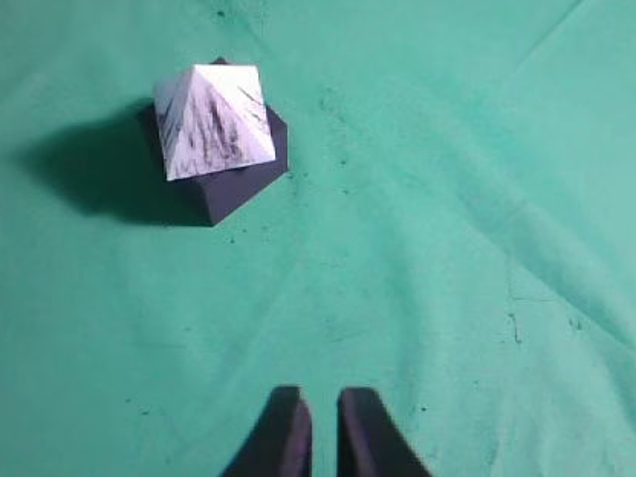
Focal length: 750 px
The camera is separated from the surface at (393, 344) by 43.7 cm.
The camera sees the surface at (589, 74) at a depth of 51.9 cm.
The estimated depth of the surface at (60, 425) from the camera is 40.5 cm.
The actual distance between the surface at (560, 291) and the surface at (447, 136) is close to 12.4 cm.
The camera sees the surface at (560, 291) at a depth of 45.4 cm.
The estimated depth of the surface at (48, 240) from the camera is 44.7 cm.
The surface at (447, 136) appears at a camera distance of 49.6 cm.
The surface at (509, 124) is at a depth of 50.1 cm.
